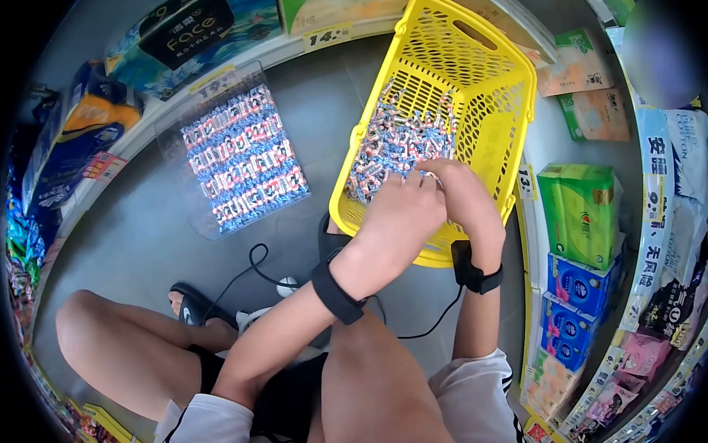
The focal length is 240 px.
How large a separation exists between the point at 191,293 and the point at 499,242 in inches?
27.04

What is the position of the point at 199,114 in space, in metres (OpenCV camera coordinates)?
(-0.354, -0.246, 0.420)

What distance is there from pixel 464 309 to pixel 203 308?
0.604m

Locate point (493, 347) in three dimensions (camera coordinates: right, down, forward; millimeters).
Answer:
(222, 201, 297)

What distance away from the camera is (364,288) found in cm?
21.2

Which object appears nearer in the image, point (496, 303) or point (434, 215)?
point (434, 215)

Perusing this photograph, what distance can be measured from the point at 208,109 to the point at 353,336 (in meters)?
0.536

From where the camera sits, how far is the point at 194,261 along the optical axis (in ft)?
1.622

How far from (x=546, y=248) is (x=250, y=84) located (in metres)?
0.910

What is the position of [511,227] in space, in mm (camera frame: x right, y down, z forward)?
(531, 16, 681)

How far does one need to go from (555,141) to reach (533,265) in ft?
1.269

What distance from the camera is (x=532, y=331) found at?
66.5 cm

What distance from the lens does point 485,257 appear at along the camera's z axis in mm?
276

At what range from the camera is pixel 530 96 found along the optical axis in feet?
1.097

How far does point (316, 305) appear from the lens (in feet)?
0.687

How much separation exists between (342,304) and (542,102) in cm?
74.4

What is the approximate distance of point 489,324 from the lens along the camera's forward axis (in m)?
0.297

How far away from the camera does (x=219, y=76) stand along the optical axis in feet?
1.109

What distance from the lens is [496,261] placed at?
0.281 metres
